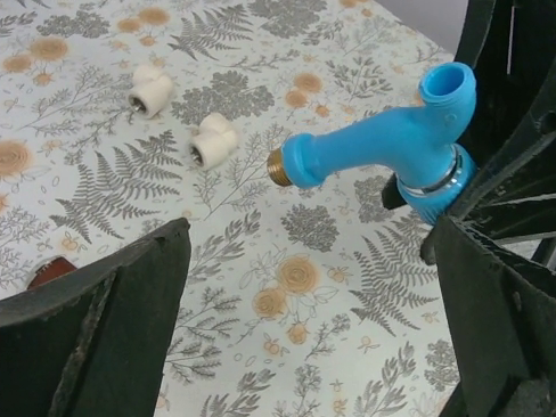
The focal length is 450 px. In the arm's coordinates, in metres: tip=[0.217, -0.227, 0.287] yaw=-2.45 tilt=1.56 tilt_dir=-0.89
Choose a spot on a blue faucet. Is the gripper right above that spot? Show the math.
Blue faucet: pixel (410, 141)
Going straight down, the gripper lands at: (238, 411)
Error right in the image ≈ 0.042 m
Error up in the image ≈ 0.047 m
Image right, in the arm's axes = (cos(yaw), sin(yaw)) = (cos(-2.45), sin(-2.45)) = (-0.770, -0.638)
Image up, in the arm's axes = (-sin(yaw), cos(yaw)) = (0.638, -0.770)
Move = error right × image right + error up × image up = 0.042 × (-0.770, -0.638) + 0.047 × (0.638, -0.770) = (-0.002, -0.063) m
New position = tip + move = (0.217, -0.227) + (-0.002, -0.063) = (0.215, -0.290) m
Length of the move = √((-0.002)² + (-0.063)²) = 0.063 m
Lined up (within 0.02 m)? 0.063 ≥ 0.02, so no
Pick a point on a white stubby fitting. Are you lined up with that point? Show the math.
White stubby fitting: pixel (215, 139)
Going straight down, the gripper lands at: (238, 411)
Error right in the image ≈ -0.053 m
Error up in the image ≈ 0.250 m
Image right, in the arm's axes = (cos(yaw), sin(yaw)) = (cos(-2.45), sin(-2.45)) = (-0.770, -0.638)
Image up, in the arm's axes = (-sin(yaw), cos(yaw)) = (0.638, -0.770)
Move = error right × image right + error up × image up = -0.053 × (-0.770, -0.638) + 0.250 × (0.638, -0.770) = (0.200, -0.159) m
New position = tip + move = (0.217, -0.227) + (0.200, -0.159) = (0.417, -0.386) m
Length of the move = √(0.200² + (-0.159)²) = 0.256 m
Lined up (within 0.02 m)? 0.256 ≥ 0.02, so no
